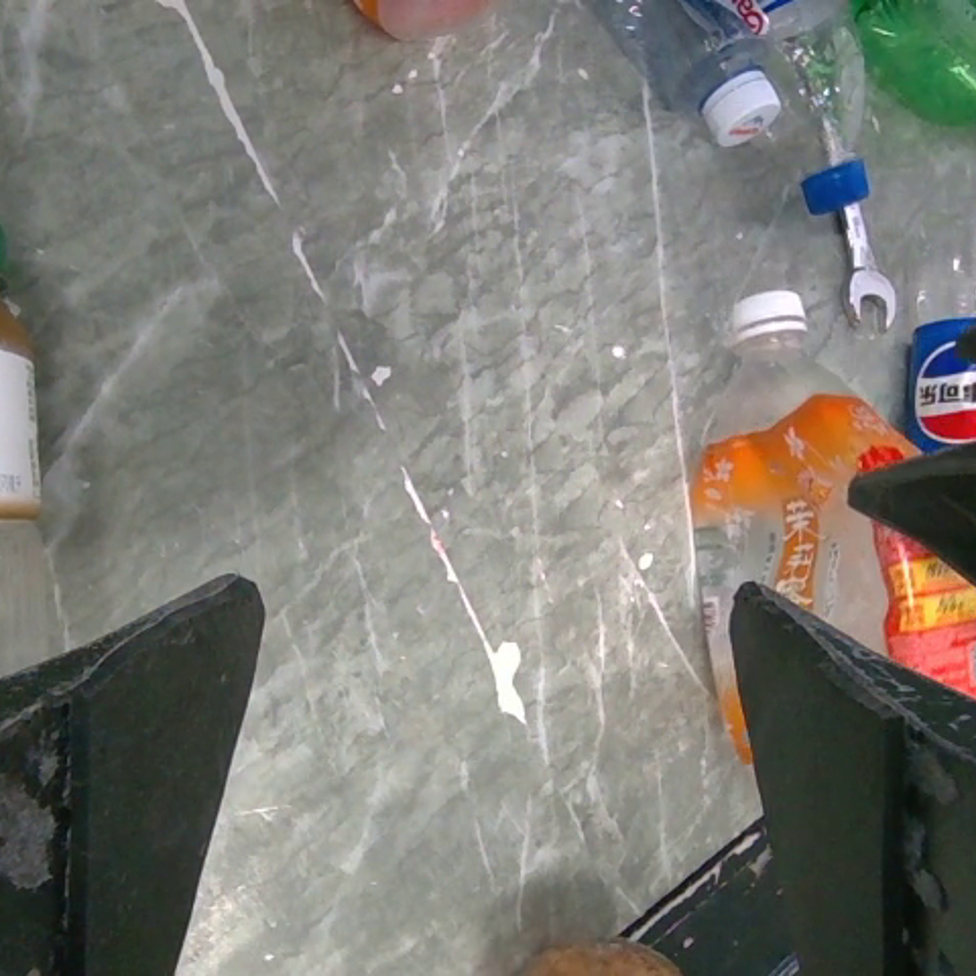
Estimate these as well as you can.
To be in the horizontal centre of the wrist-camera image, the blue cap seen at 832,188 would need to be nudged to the left.
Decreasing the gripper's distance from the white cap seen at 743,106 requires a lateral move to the right.
